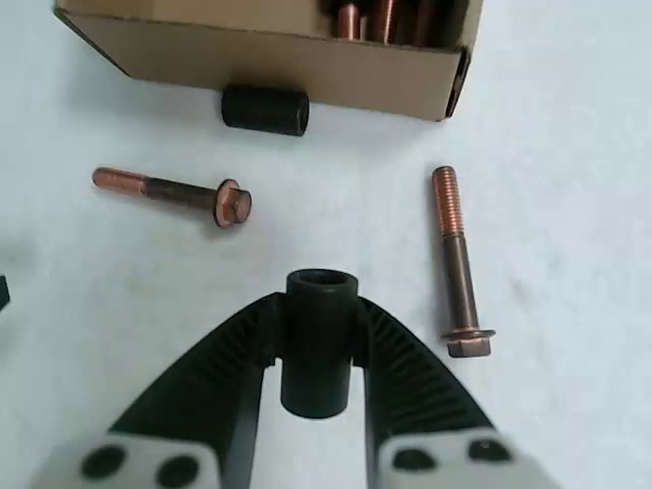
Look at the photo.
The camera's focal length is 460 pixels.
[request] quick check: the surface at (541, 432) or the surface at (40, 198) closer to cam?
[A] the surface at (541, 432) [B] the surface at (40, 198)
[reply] [A] the surface at (541, 432)
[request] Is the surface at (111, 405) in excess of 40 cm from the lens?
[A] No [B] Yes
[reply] [A] No
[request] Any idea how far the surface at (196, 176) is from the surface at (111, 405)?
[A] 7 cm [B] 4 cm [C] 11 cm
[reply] [C] 11 cm
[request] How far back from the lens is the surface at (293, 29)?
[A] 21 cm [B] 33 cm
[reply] [A] 21 cm
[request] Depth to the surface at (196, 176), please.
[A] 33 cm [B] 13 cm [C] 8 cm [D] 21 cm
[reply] [D] 21 cm
